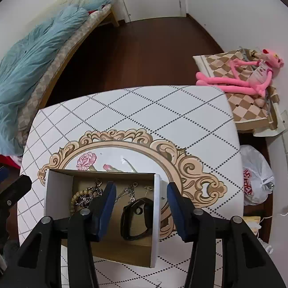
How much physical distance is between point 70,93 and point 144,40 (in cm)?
94.5

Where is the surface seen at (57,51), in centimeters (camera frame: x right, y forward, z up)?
(-48.6, 52.7, 53.7)

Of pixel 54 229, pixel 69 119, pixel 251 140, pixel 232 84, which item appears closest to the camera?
pixel 54 229

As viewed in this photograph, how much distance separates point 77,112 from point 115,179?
0.667 ft

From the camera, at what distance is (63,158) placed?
0.882 ft

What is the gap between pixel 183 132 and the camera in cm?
23.7

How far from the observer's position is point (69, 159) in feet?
0.86

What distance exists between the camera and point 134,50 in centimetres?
110.3

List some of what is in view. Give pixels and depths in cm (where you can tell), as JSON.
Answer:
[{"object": "pink plush toy", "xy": [250, 75]}, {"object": "blue quilt", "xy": [20, 77]}, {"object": "watch strap", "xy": [135, 218], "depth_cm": 19.8}, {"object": "thin silver chain necklace", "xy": [129, 192]}]

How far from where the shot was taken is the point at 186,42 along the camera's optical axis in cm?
103.8

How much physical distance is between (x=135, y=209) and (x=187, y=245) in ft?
0.35

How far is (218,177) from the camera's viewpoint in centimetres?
19.8

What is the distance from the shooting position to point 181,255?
0.16 metres

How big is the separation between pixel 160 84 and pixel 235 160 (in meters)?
0.81

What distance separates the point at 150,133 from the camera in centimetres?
24.9

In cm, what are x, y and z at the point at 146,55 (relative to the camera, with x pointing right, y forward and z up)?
(2.9, 103.4, 79.4)

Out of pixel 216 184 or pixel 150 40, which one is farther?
pixel 150 40

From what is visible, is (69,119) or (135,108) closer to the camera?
(135,108)
